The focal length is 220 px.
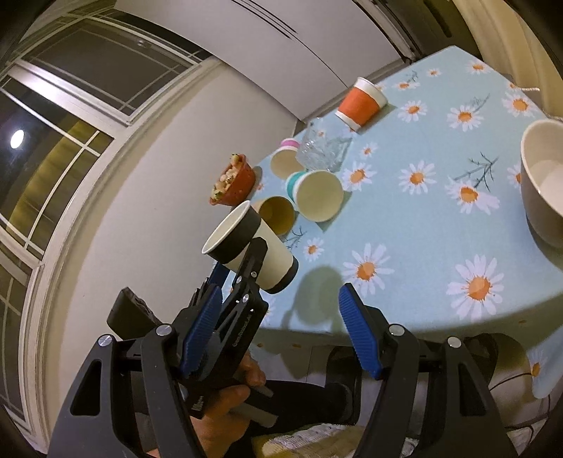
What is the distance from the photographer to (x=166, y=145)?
2.792 feet

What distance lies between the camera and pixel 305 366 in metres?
0.662

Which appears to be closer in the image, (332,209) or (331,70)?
(332,209)

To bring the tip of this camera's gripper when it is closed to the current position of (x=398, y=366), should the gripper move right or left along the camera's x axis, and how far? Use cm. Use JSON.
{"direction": "right", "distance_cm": 3.9}

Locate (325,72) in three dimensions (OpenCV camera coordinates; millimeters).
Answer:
(335, -1157, 1201)

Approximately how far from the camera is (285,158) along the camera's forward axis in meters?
0.418

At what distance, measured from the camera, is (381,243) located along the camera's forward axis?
0.231 metres

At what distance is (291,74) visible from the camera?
126.5cm

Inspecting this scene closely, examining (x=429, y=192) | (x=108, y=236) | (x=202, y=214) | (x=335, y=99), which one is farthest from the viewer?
(x=335, y=99)

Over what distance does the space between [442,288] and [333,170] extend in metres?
0.273

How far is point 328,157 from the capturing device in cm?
35.2

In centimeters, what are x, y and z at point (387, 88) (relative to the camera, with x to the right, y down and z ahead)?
(23.0, -30.9, 33.8)

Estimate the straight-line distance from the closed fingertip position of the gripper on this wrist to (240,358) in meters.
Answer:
0.064

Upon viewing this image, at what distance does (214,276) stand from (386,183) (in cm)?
25.0

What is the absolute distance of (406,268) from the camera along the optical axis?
0.193 meters

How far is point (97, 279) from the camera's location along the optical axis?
0.549 m

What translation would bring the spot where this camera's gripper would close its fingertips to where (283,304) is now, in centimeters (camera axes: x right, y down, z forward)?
(0.6, 6.8, 18.3)

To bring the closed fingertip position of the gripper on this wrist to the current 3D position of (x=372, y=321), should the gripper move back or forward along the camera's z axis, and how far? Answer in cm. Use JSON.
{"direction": "back", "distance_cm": 4.9}

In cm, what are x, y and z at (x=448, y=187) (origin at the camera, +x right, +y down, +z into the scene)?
(18.9, -5.2, 18.3)

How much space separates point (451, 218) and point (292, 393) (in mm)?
448

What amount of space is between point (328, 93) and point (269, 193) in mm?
1337

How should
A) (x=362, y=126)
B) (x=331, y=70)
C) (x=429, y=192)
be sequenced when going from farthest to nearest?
(x=331, y=70)
(x=362, y=126)
(x=429, y=192)

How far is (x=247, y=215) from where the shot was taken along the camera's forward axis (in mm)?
202

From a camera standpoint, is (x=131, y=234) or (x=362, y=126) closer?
(x=362, y=126)

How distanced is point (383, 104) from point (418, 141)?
0.124 metres

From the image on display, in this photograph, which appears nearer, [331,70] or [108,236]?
[108,236]

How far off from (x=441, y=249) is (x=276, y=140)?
1.417 meters
